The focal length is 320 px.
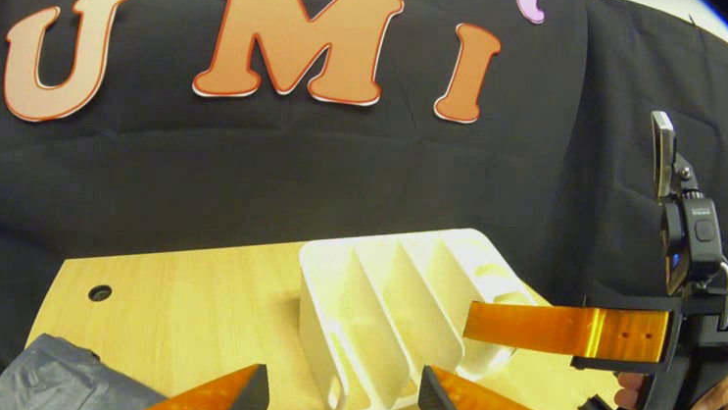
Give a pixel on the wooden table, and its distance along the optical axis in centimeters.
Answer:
(188, 307), 50.0 centimeters

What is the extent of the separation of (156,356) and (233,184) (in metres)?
0.430

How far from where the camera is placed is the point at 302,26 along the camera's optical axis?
0.504 meters

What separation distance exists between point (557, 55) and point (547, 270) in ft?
3.108

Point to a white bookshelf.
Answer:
(393,318)

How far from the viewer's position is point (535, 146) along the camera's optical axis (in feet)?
3.228

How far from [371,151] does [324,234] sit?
0.933 feet

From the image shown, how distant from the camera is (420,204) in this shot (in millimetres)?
913

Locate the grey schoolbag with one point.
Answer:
(50,390)

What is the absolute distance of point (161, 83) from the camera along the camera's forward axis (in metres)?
0.455

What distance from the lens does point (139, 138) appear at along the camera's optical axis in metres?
0.492

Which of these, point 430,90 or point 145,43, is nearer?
point 145,43

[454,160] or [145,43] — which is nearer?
[145,43]

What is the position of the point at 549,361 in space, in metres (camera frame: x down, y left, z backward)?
(0.333, -0.381, -0.472)

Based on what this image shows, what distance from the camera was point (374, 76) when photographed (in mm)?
624

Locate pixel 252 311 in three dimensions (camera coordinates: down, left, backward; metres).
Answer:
(0.225, 0.211, -0.534)

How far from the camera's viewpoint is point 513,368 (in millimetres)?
454

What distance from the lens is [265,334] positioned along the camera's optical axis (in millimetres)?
485

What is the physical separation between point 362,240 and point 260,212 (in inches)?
13.13

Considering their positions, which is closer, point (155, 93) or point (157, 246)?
point (155, 93)
